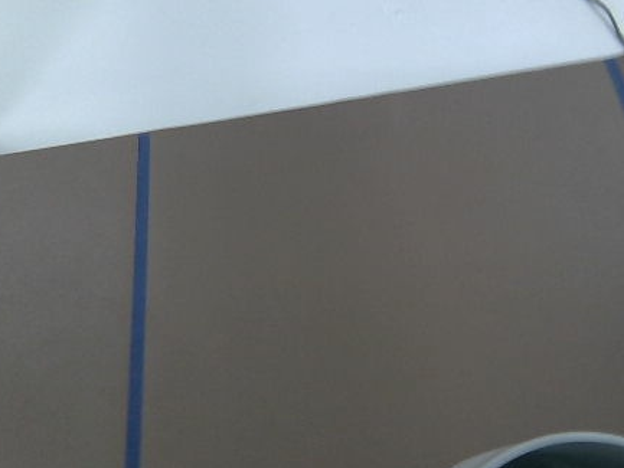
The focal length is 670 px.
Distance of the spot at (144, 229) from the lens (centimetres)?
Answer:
52.0 centimetres
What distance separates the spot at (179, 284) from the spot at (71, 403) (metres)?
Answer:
0.106 metres
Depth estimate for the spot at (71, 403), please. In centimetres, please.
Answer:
46.7 centimetres
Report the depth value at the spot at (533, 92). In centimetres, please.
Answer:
52.1 centimetres
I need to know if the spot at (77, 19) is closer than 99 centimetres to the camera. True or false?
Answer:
true
